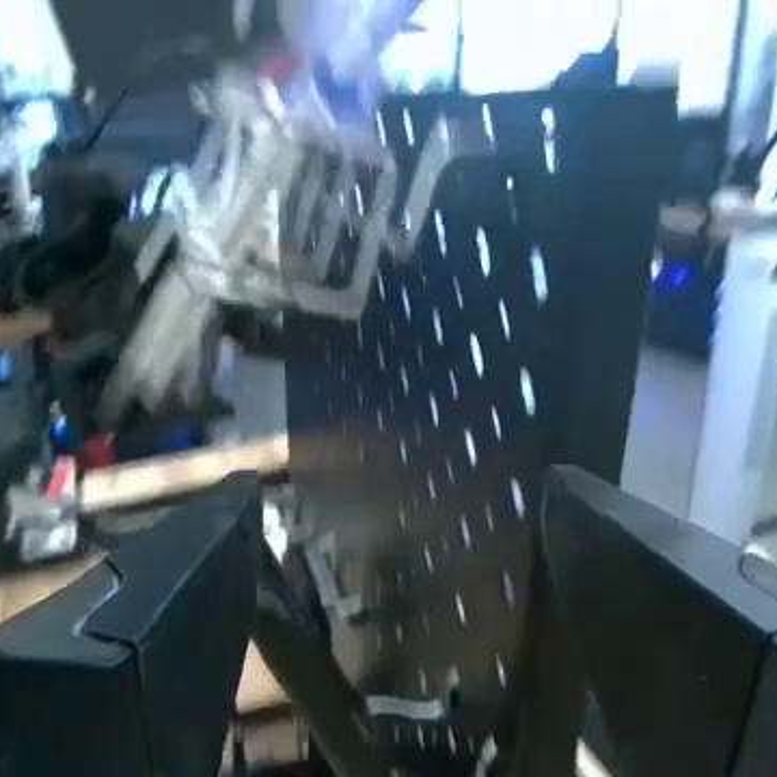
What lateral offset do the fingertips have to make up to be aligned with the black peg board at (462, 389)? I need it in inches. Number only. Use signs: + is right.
0.9

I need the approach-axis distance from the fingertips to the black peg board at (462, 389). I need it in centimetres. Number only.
11.2

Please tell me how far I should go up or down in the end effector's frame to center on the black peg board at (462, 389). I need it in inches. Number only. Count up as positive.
-1.0

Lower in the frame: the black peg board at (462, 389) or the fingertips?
the fingertips

